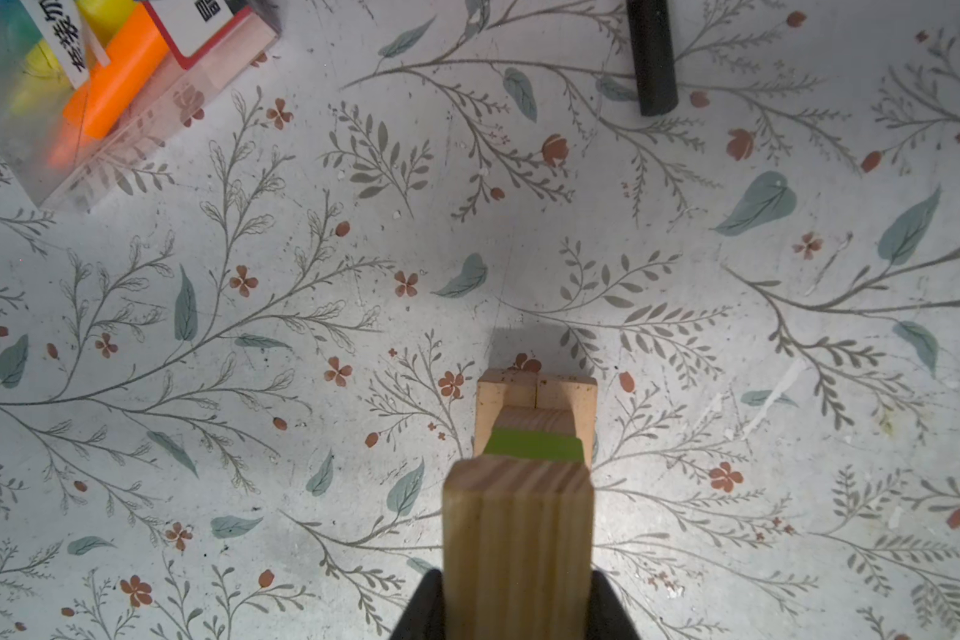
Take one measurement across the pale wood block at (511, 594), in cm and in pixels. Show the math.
True size: about 2.8 cm
Endpoints: (444, 594), (588, 594)
Size in pixels = 588 - 444 = 144 px
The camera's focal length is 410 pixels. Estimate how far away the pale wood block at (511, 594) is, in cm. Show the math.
Depth = focal length * true size / size in pixels = 410 * 2.8 / 144 = 8.0 cm
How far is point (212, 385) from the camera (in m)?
0.21
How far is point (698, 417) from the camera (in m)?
0.19
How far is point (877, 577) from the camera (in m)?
0.19
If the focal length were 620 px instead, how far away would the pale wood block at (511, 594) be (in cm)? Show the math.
Depth = focal length * true size / size in pixels = 620 * 2.8 / 144 = 12.1 cm
